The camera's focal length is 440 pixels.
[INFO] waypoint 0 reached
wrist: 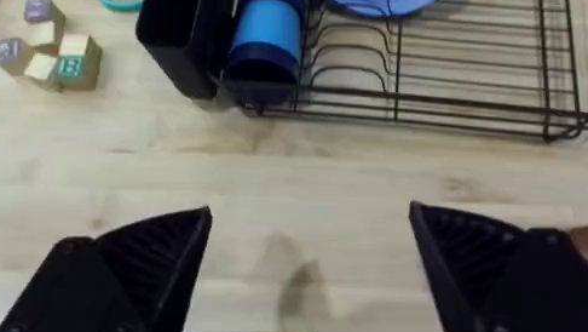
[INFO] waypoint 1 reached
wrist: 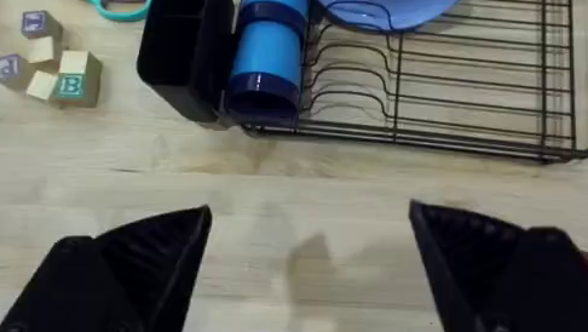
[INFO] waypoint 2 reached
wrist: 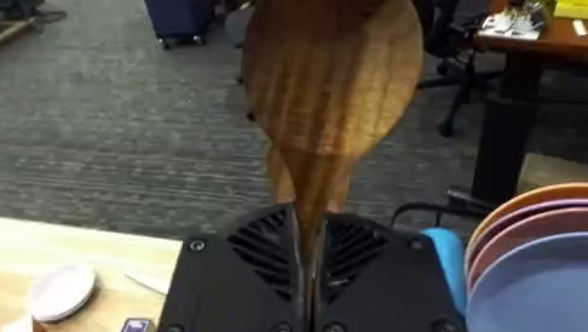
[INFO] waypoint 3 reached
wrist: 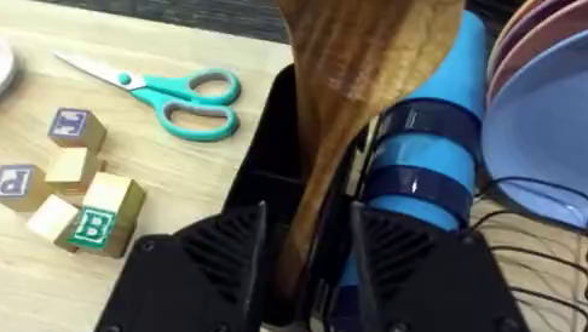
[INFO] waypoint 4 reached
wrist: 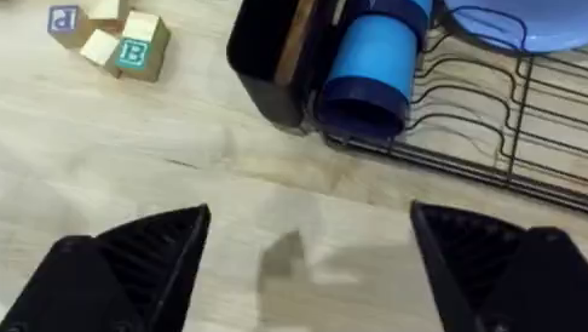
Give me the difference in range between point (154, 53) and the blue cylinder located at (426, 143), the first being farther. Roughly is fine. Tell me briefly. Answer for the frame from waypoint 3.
Point (154, 53) is 163 mm farther back.
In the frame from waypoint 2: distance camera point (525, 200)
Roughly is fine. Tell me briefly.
I'd estimate 363 mm.
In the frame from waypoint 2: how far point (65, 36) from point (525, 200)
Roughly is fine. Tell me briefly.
Looks like 4526 mm.
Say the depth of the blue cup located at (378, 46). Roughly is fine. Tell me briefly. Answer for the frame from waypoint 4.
Roughly 354 mm from the viewpoint.
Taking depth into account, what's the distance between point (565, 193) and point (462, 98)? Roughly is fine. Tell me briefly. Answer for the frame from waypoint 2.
Approximately 2099 mm.
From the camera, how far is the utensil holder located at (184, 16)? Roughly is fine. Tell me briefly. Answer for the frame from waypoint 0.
That's 458 mm.
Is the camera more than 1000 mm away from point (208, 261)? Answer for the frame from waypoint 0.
No
